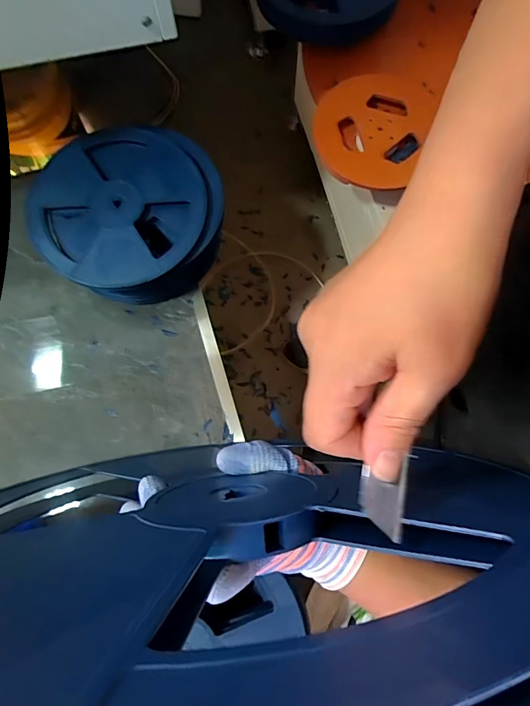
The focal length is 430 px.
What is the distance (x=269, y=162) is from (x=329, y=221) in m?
0.278

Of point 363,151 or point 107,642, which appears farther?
point 363,151

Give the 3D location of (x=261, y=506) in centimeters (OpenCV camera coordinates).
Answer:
(-0.2, 7.8, 21.6)

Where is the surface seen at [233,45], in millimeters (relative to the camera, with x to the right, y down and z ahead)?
(-106, -1041, 1446)

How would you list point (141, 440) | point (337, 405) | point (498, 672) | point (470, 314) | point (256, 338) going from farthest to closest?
point (256, 338) → point (141, 440) → point (337, 405) → point (470, 314) → point (498, 672)

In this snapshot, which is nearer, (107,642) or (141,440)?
(107,642)

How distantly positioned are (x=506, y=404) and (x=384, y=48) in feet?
3.270

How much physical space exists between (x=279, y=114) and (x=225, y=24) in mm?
351

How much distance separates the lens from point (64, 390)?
80.4 cm

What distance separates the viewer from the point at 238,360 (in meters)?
1.256

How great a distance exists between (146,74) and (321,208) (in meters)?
0.724

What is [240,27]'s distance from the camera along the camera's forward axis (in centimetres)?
142.7

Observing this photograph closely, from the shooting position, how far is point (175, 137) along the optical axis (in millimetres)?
806

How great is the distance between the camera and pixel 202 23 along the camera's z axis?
143.5 cm

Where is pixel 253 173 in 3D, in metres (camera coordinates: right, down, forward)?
(-0.036, -0.585, 1.389)

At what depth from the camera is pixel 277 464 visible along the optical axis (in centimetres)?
28.2

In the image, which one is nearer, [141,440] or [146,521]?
[146,521]

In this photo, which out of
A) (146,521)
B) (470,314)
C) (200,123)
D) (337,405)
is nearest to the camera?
(470,314)

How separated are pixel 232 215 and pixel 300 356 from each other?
504 mm

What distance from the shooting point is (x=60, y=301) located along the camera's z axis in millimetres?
878

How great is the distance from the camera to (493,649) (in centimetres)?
9.9

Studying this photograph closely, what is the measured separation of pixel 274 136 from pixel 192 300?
0.820m

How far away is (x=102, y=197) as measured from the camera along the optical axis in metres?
0.764
